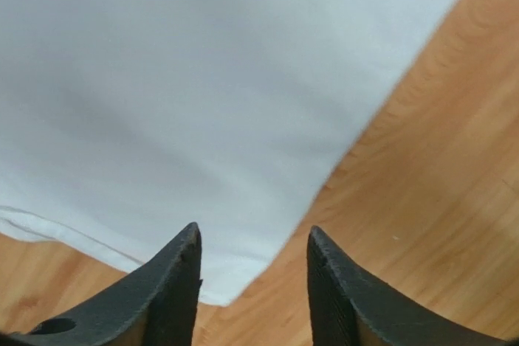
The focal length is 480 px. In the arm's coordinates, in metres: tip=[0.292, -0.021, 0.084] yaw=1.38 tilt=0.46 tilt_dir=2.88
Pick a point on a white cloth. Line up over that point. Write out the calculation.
White cloth: at (106, 71)
Spot straight below the gripper: (249, 149)
Gap right in the image ≈ -0.060 m
Gap up in the image ≈ 0.036 m
Image right, in the arm's axes = (cos(yaw), sin(yaw)) = (cos(1.38), sin(1.38)) = (0.190, 0.982)
Image up, in the arm's axes = (-sin(yaw), cos(yaw)) = (-0.982, 0.190)
Move = gap right · image right + gap up · image up = -0.060 · (0.190, 0.982) + 0.036 · (-0.982, 0.190) = (-0.047, -0.052) m
Goal = tip + move = (0.292, -0.021) + (-0.047, -0.052) = (0.245, -0.073) m
Distance to move = √((-0.047)² + (-0.052)²) = 0.070 m
Already lined up (within 0.02 m)? 0.070 ≥ 0.02, so no
